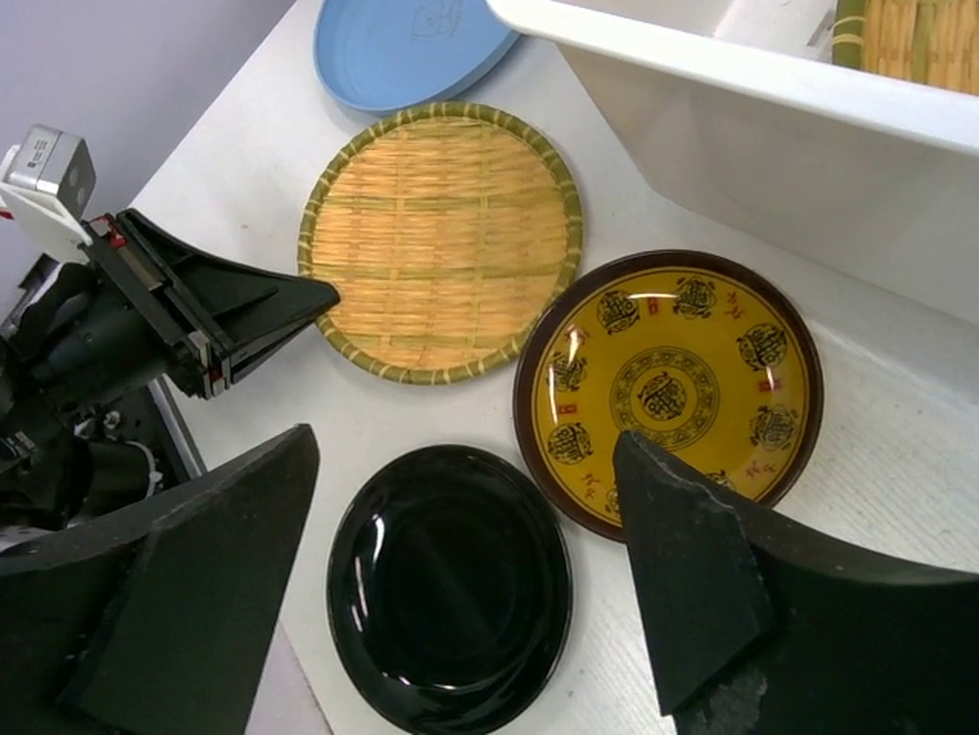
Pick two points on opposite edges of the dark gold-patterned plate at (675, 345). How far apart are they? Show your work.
Physical size ≈ 14.9 cm
Edge pixels: (516, 424), (816, 352)
Size in pixels = √((816 - 516)² + (424 - 352)²) = 309 px
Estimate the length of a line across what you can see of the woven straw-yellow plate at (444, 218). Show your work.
Physical size ≈ 18.8 cm
Edge pixels: (349, 359), (523, 123)
Size in pixels = √((523 - 349)² + (359 - 123)²) = 293 px
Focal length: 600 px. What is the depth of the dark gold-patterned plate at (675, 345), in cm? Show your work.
Distance = focal length · physical size / size in pixels = 600 · 14.9 / 309 = 28.9 cm
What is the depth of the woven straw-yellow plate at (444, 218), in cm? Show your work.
Distance = focal length · physical size / size in pixels = 600 · 18.8 / 293 = 38.5 cm
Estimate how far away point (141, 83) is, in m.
0.558
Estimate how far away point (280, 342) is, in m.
0.359
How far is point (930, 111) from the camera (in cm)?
13.5
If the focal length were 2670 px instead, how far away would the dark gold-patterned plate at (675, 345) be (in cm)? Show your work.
Distance = focal length · physical size / size in pixels = 2670 · 14.9 / 309 = 128.7 cm
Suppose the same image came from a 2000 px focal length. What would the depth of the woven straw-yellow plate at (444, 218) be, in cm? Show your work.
Distance = focal length · physical size / size in pixels = 2000 · 18.8 / 293 = 128.3 cm
